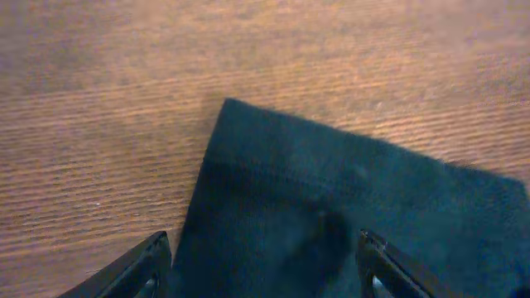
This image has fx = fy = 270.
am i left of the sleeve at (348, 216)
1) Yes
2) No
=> 1) Yes
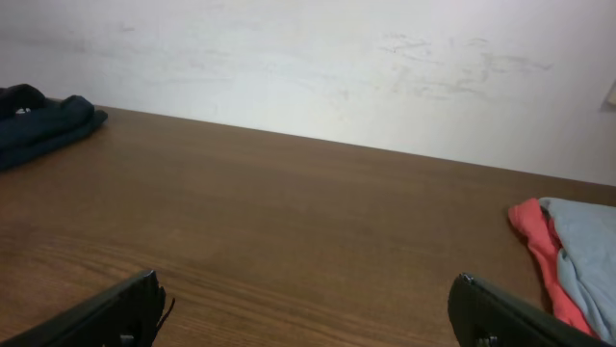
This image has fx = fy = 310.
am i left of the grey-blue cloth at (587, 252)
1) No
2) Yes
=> 2) Yes
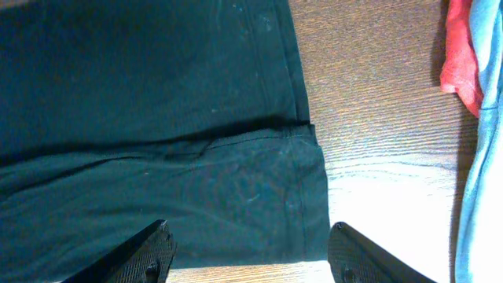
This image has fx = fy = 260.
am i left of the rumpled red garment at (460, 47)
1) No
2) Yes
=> 2) Yes
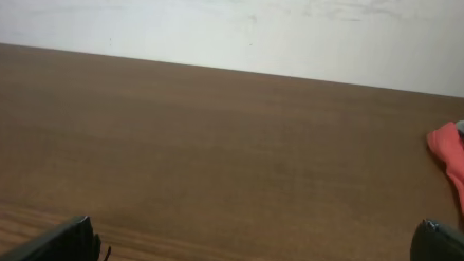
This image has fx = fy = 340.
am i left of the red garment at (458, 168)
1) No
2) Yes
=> 2) Yes
